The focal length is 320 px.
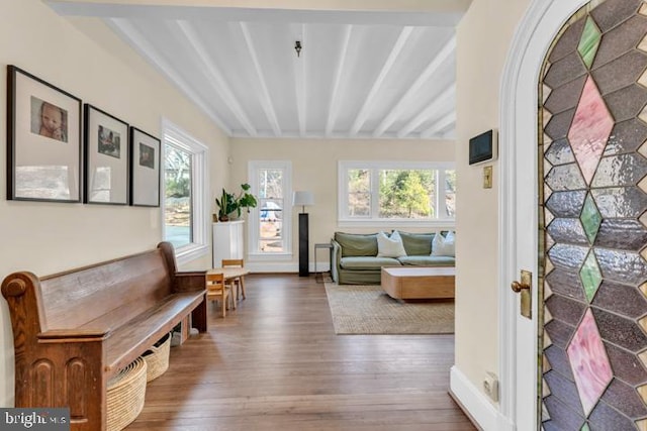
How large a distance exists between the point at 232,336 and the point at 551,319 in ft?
8.79

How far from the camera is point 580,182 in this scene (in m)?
1.13

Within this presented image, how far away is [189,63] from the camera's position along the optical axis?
10.5 feet

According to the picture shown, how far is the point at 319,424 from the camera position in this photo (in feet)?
6.09

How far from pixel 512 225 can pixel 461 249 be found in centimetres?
59

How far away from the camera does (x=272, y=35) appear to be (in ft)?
8.96

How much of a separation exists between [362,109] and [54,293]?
405 cm

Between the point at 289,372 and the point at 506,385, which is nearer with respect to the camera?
the point at 506,385

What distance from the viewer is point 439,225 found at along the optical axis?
641cm

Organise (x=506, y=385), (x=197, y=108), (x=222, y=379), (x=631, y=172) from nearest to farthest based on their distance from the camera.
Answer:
(x=631, y=172) < (x=506, y=385) < (x=222, y=379) < (x=197, y=108)

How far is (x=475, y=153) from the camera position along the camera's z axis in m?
1.79

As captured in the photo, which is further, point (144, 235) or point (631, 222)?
point (144, 235)

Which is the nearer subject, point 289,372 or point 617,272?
point 617,272

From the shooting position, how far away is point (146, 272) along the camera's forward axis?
2805mm

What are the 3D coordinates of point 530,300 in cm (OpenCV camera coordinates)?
(89, 37, 140)

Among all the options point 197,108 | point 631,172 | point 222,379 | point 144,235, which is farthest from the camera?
point 197,108

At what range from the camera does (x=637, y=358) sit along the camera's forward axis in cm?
95

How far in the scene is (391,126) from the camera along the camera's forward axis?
19.0ft

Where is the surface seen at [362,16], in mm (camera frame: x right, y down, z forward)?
(234, -1195, 1940)

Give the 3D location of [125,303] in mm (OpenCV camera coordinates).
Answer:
(-1508, 671, 2467)

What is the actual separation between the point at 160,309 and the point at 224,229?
242cm

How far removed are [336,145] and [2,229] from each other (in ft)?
17.3

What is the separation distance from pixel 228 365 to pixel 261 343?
0.44 meters
